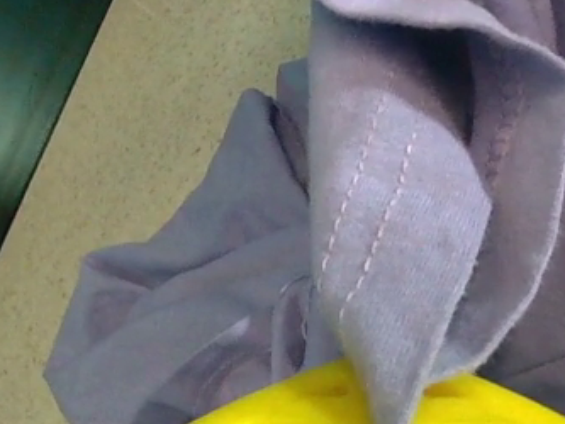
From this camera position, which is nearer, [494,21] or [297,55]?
[494,21]

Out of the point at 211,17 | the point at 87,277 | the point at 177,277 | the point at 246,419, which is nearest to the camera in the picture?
the point at 246,419

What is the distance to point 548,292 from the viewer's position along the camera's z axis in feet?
0.342

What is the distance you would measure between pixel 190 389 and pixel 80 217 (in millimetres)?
262

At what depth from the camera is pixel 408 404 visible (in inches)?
2.89

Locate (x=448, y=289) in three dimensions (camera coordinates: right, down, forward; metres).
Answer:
(0.019, 0.009, 0.075)

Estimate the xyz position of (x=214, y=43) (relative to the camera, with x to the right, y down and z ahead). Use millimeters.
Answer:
(-46, -115, 452)

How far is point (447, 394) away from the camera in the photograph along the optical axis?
3.11 inches

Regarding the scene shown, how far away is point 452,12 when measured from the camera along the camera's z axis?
3.60 inches

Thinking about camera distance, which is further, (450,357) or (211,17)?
(211,17)

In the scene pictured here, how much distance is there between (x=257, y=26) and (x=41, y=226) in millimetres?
224

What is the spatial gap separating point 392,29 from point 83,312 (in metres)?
0.307

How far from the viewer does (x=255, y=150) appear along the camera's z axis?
31.5cm

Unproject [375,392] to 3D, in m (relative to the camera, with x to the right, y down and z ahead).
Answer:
(0.010, 0.019, 0.073)

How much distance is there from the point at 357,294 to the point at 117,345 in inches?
10.72

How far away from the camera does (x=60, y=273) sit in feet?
1.522

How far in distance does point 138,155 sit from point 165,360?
18.8 cm

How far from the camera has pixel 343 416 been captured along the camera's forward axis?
75 mm

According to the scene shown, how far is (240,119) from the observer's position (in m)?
0.332

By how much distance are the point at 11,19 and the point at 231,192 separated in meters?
0.347

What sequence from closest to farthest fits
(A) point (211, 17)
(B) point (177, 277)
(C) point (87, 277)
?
(B) point (177, 277) < (C) point (87, 277) < (A) point (211, 17)

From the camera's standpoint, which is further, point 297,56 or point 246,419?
point 297,56

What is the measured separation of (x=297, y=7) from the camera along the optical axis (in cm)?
40.0
